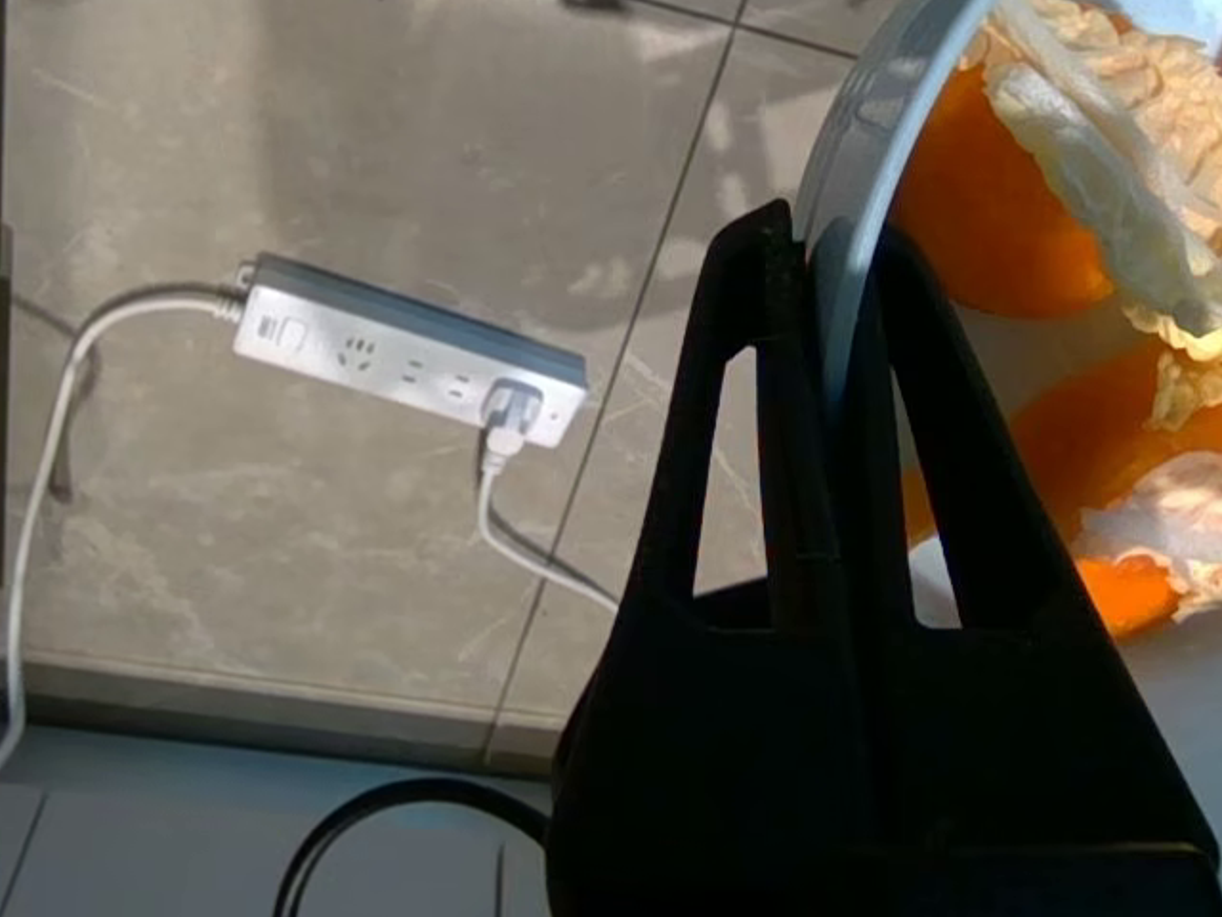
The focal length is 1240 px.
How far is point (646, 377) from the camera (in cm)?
81.7
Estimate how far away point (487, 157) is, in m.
0.716
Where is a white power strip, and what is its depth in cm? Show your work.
Pixel: (335, 329)
Endpoints: (244, 301), (581, 403)
Apparent size = √((581 - 244)² + (403 - 301)²) = 352 px
Real size ≈ 21.0 cm
Distance from the camera = focal length · real size / apparent size = 1240 · 21.0 / 352 = 74.0 cm
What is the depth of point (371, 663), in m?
0.955
